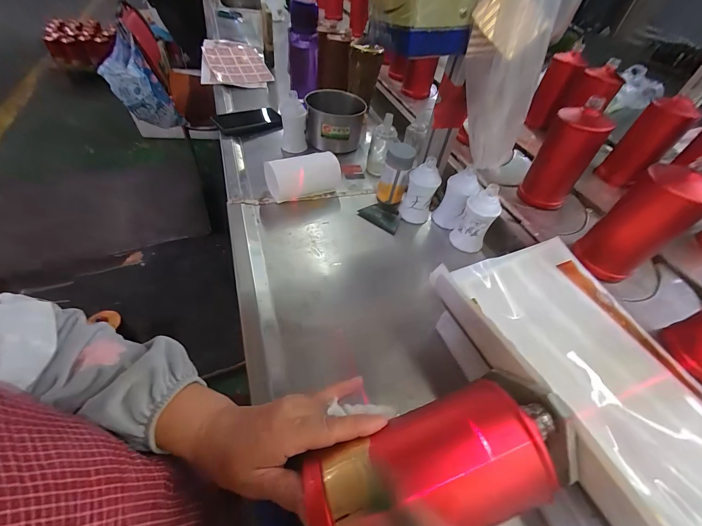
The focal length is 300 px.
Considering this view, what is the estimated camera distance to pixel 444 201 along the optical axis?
1.886ft

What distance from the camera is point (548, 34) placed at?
36.8cm

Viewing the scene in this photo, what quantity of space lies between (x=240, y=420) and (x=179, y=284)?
1.066 m

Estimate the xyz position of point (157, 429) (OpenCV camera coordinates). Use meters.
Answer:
(-0.163, 0.141, 0.256)

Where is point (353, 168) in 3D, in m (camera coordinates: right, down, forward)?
(0.005, -0.210, 0.678)

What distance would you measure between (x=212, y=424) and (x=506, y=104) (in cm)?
52.0

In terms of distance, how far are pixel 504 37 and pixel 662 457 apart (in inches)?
19.16

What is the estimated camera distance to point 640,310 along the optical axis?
462 mm

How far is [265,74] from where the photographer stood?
3.088 feet

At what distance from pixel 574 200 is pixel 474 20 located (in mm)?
420

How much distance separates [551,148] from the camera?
53.9 cm

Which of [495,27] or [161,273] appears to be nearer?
[495,27]

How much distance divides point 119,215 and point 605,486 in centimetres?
194.7

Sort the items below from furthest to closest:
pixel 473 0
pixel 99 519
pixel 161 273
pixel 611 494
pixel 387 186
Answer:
pixel 161 273 → pixel 387 186 → pixel 473 0 → pixel 611 494 → pixel 99 519

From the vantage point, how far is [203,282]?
1.172 meters

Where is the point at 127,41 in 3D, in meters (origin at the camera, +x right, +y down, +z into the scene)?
(-0.755, -0.749, 1.028)

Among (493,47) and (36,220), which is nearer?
(493,47)

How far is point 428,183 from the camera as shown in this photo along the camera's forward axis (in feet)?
1.743

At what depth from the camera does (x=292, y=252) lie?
495 millimetres

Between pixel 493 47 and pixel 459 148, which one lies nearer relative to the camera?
pixel 493 47

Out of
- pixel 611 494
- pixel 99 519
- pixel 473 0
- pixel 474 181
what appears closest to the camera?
pixel 99 519

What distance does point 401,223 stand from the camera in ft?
1.939

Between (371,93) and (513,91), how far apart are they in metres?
0.518
